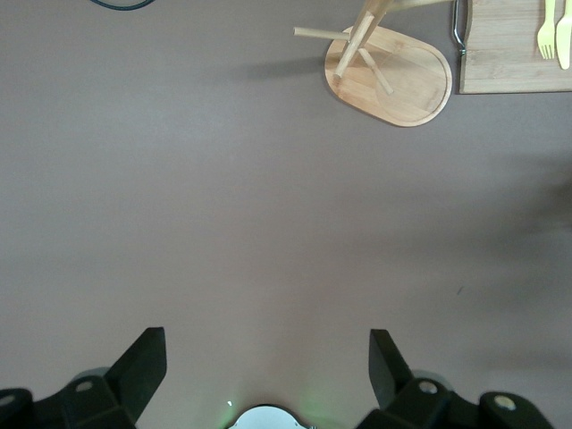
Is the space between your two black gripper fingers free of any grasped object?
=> Yes, nothing is grasped.
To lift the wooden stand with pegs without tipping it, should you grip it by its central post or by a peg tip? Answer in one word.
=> Post
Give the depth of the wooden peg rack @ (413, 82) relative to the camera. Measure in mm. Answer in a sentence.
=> The camera is 580mm from the wooden peg rack @ (413, 82).
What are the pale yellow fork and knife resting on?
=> They are resting on the flat wooden board or tray with a metal handle.
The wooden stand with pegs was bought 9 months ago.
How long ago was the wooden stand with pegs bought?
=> It was bought 9 months ago.
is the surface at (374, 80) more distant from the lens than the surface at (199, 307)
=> No.
